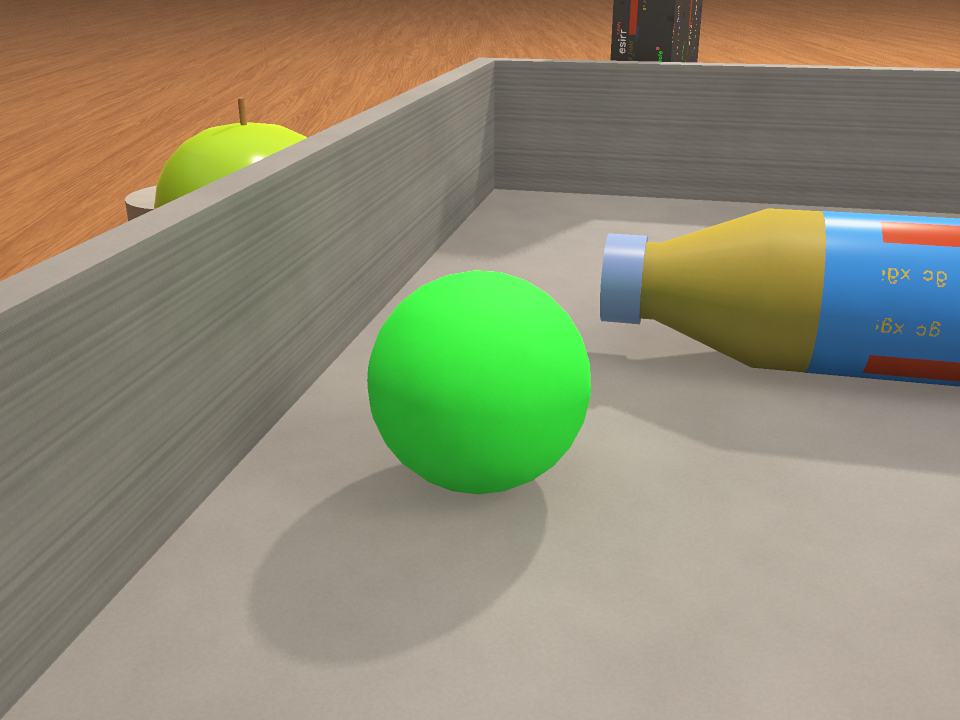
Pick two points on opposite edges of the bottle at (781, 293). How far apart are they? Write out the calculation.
Actual span ≈ 5.0 cm
Opposite edges: (778, 369), (786, 209)
Span in pixels = √((786 - 778)² + (369 - 209)²) = 160 px
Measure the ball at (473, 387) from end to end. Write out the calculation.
Actual span ≈ 5.4 cm
Opposite edges: (400, 461), (557, 304)
Span in pixels = √((557 - 400)² + (461 - 304)²) = 222 px
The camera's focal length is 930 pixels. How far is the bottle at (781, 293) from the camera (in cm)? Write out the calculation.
Depth = focal length · actual span / span in pixels = 930 · 5.0 / 160 = 29.1 cm
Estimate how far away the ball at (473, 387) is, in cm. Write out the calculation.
Depth = focal length · actual span / span in pixels = 930 · 5.4 / 222 = 22.6 cm
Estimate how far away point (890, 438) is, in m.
0.269
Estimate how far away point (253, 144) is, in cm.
34.9
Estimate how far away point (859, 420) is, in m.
0.280
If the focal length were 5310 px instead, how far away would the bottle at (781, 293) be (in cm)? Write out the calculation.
Depth = focal length · actual span / span in pixels = 5310 · 5.0 / 160 = 165.9 cm
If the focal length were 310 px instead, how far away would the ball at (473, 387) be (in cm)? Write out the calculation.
Depth = focal length · actual span / span in pixels = 310 · 5.4 / 222 = 7.5 cm
